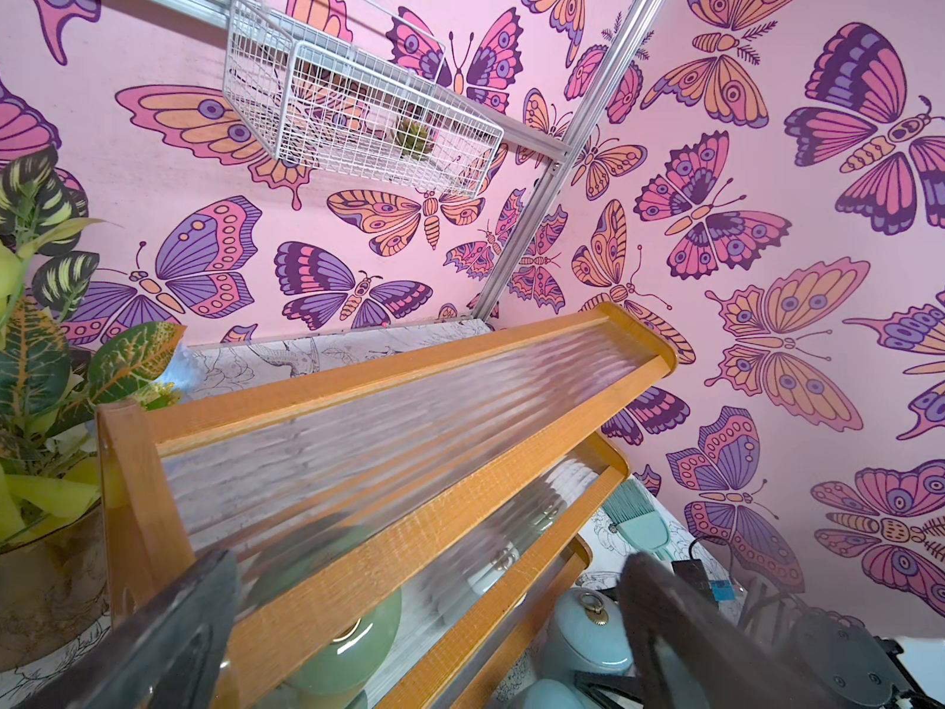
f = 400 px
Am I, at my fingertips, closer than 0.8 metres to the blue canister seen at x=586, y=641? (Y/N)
Y.
